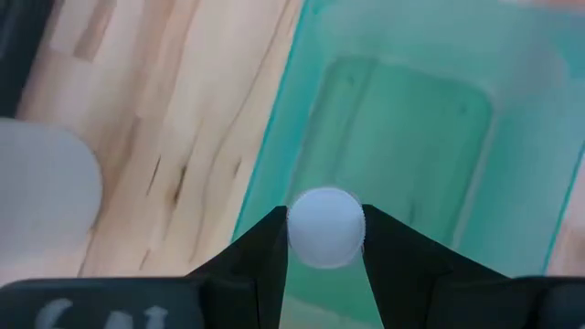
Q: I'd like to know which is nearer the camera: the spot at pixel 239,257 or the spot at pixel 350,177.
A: spot at pixel 239,257
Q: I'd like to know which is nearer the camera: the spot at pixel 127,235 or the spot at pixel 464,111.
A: spot at pixel 464,111
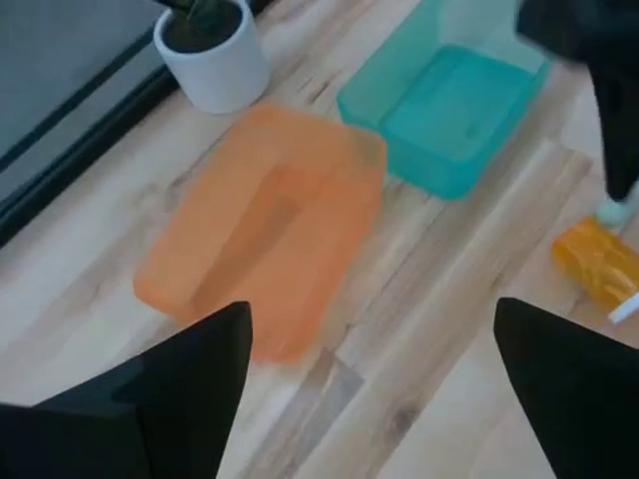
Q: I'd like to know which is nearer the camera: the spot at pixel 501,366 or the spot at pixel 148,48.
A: spot at pixel 501,366
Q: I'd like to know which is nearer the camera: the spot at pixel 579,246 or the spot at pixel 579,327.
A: spot at pixel 579,327
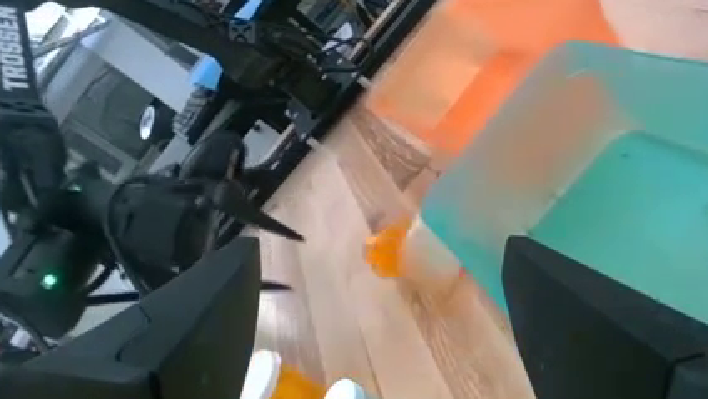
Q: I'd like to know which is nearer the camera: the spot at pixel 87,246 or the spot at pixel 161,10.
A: spot at pixel 87,246
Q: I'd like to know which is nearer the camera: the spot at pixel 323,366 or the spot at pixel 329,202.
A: spot at pixel 323,366
